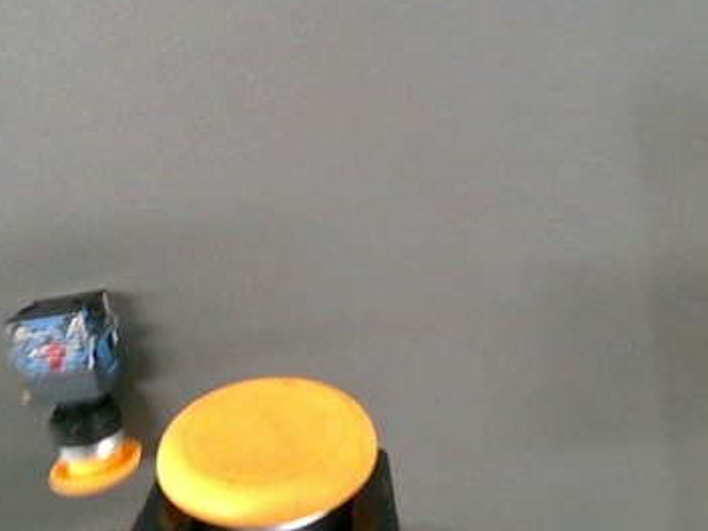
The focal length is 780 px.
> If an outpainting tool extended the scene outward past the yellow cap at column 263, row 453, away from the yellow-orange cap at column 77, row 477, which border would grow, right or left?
right
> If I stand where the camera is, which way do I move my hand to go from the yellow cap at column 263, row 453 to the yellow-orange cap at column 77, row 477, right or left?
left
